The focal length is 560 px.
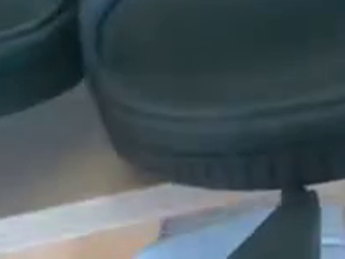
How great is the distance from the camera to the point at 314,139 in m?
0.113

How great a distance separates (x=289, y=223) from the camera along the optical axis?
3.29 inches

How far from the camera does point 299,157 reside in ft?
0.377

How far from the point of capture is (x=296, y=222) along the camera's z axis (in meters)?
0.084

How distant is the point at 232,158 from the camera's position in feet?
0.389

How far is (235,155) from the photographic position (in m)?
0.118

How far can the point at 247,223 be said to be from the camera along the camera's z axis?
242 mm

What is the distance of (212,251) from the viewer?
238 millimetres

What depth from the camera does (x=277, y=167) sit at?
117mm
